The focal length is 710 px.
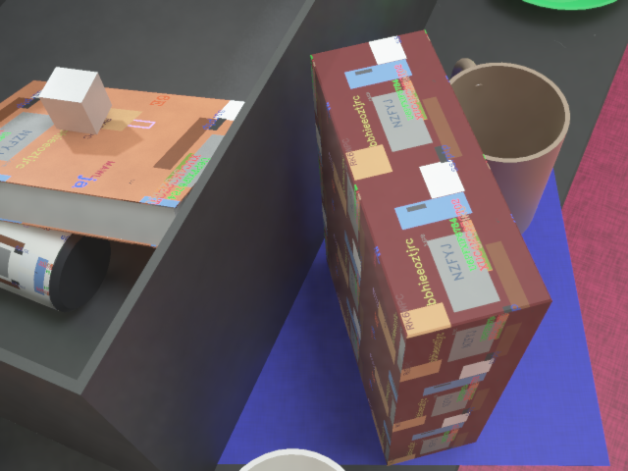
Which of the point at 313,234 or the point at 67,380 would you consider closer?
the point at 67,380

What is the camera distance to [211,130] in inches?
19.24

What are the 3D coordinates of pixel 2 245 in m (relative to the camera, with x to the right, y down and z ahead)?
(-0.209, 0.007, 0.477)

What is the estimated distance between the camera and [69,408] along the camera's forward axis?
0.303 m

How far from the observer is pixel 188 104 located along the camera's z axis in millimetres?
523

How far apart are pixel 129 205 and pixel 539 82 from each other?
0.922 ft

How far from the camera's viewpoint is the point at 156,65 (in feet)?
2.105

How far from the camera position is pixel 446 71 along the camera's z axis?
623 mm

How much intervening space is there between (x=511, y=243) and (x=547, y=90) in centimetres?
22.5

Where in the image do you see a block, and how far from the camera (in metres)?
(76,100), 0.467 metres

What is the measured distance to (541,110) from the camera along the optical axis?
0.492 meters

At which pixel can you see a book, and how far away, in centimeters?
(109, 165), 45.9 centimeters

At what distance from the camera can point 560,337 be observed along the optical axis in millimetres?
491

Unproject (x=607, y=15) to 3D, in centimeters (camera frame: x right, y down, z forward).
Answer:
(26.8, -20.1, 64.8)

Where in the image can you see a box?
(419,245)

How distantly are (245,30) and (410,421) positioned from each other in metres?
0.420

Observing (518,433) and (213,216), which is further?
(518,433)

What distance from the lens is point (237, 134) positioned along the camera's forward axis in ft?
1.049

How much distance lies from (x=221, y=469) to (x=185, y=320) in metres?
0.169
